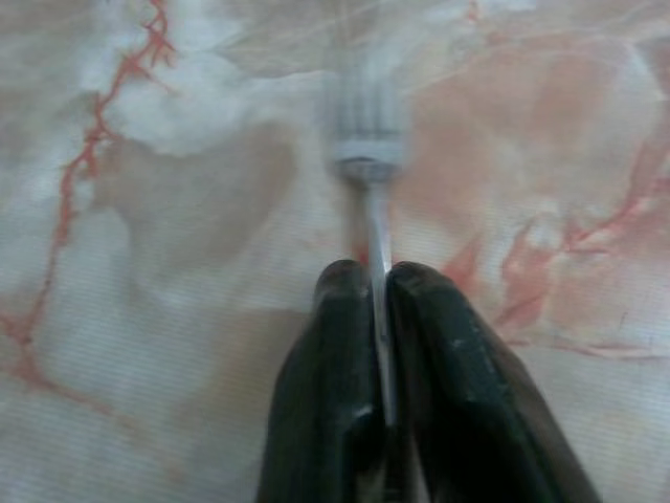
<question>I'd like to know the distance between the point at x=648, y=279 and the silver fork at x=369, y=157.
a: 3.4 in
b: 2.3 in</question>
<answer>a</answer>
<question>Would the point at x=181, y=390 be more than 1.8 in from the camera in this shot?
a: No
b: Yes</question>
<answer>b</answer>
<question>How far from the camera would you say the silver fork at x=369, y=157 is?
a: 9.6 in
b: 5.6 in</question>
<answer>b</answer>
<question>What distance is the point at x=13, y=144 from the camera at?
a: 6.1 in
b: 8.5 in</question>
<answer>a</answer>
